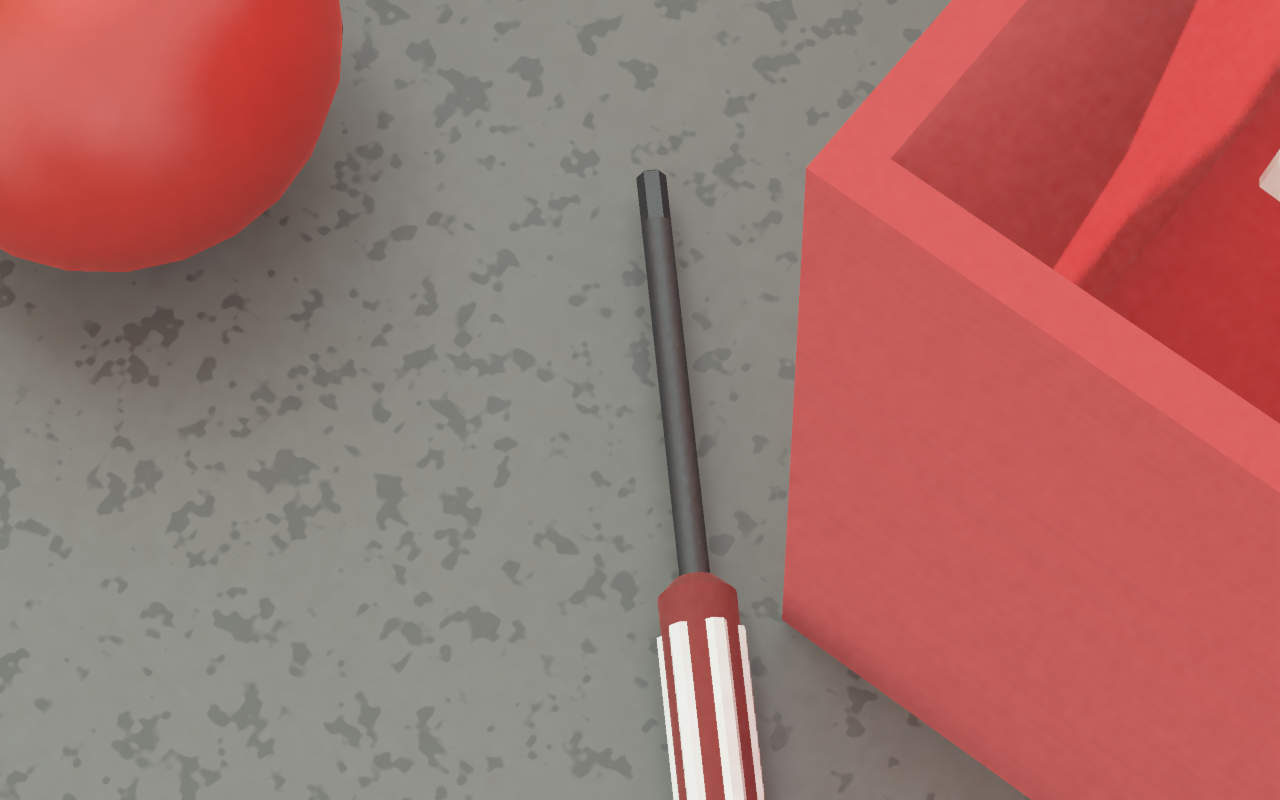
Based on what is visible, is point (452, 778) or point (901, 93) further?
point (452, 778)

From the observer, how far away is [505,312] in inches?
31.33

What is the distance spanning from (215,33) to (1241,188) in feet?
0.63

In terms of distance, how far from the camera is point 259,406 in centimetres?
78.8

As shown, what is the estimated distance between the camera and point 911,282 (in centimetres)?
62.2

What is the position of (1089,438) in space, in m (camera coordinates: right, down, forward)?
(0.064, 0.005, 0.622)

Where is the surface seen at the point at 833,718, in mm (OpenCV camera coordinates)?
(34, 55, 762)

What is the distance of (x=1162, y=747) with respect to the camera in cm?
69.6

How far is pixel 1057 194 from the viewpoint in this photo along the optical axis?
0.71 m

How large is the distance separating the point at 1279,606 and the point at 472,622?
0.19 meters

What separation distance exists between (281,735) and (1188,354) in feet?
0.58

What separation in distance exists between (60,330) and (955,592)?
0.609 ft

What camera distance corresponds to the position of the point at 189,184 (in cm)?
75.1

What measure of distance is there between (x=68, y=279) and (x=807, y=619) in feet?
0.50

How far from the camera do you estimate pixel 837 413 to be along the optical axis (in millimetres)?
679

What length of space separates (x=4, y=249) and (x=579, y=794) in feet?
0.46

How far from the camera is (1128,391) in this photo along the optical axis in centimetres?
60.2

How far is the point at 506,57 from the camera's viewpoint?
818 mm

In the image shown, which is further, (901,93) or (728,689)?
(728,689)

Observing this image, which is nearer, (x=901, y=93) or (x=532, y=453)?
(x=901, y=93)

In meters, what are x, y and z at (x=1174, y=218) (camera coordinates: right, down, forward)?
(0.097, -0.033, 0.799)
